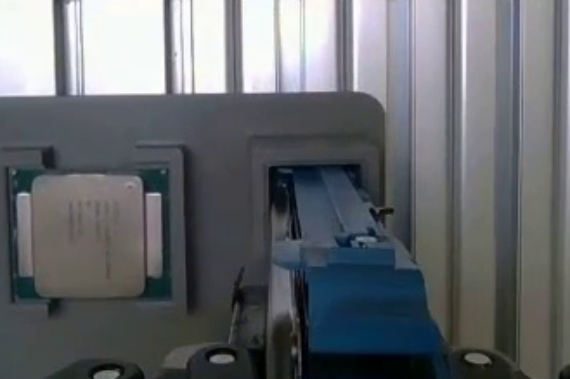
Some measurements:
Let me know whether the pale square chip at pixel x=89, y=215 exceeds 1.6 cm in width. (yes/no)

yes

